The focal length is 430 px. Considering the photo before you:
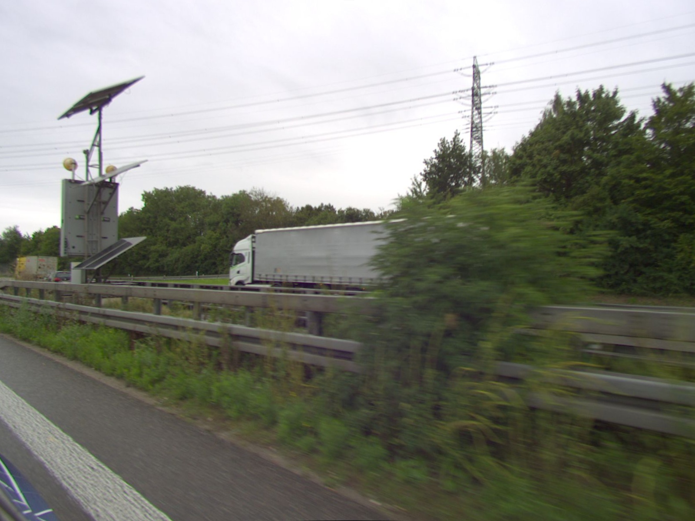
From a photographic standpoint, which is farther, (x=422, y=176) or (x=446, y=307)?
(x=422, y=176)

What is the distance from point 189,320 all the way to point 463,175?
46.4m

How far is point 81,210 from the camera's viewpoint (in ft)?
39.3

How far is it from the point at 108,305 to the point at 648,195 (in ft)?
78.0

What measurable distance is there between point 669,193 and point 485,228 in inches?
883

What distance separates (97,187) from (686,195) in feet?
81.1

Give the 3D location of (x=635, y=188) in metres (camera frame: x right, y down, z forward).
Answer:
(15.20, -3.70, 22.72)

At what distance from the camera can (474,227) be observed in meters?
3.90

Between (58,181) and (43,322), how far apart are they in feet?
14.3

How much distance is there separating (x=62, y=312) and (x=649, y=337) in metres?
10.1

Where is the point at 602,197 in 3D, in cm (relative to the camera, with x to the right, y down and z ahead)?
(1393, -336, 2356)

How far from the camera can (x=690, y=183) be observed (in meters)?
20.7

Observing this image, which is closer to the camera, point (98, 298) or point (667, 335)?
point (667, 335)

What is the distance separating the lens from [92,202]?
12192 mm

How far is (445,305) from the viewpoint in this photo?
11.7 ft

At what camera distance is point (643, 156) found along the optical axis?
22583 millimetres

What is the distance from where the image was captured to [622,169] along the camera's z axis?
962 inches

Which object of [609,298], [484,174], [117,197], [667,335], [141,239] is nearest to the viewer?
[667,335]

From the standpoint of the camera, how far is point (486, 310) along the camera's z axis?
3.41 metres

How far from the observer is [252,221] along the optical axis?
220 feet

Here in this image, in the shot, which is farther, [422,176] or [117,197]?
[422,176]

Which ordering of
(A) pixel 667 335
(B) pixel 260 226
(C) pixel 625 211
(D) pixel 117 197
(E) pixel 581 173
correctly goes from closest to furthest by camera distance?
1. (A) pixel 667 335
2. (D) pixel 117 197
3. (C) pixel 625 211
4. (E) pixel 581 173
5. (B) pixel 260 226

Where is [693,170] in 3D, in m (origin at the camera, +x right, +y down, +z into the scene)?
(17.34, -4.36, 21.51)
